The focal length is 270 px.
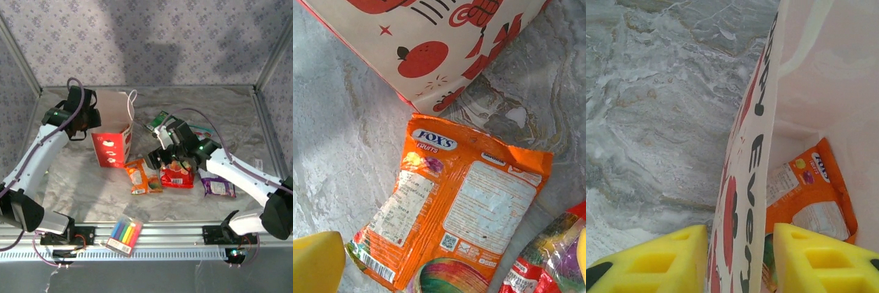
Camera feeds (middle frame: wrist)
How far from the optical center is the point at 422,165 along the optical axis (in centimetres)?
23.0

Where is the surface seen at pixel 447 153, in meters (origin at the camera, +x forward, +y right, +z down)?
(0.232, 0.007, 0.006)

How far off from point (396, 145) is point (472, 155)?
0.101 metres

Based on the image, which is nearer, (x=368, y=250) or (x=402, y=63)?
(x=402, y=63)

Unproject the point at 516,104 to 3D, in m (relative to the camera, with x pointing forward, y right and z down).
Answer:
(0.265, 0.077, -0.042)

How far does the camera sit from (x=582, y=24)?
0.261 meters

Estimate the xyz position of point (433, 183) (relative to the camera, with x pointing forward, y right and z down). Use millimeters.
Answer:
(222, -4, 30)

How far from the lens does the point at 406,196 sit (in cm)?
22.5

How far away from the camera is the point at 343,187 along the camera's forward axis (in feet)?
1.009

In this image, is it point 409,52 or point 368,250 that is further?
point 368,250

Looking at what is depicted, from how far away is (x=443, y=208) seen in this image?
219mm

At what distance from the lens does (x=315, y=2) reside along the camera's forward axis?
131 mm

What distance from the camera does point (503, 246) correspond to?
21.8 cm

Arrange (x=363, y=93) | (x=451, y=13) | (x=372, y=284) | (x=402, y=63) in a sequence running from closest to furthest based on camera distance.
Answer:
(x=451, y=13)
(x=402, y=63)
(x=372, y=284)
(x=363, y=93)

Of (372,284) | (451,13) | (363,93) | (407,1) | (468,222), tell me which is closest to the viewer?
(407,1)

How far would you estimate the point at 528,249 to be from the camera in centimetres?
20.8

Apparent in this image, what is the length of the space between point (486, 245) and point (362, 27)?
17.6cm

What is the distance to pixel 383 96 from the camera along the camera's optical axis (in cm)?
31.9

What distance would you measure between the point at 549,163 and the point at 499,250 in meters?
0.080

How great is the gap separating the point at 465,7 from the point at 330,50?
25.7 cm

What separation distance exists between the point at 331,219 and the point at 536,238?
214 mm

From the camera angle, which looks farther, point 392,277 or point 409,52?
point 392,277

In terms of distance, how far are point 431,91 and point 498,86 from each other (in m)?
0.081
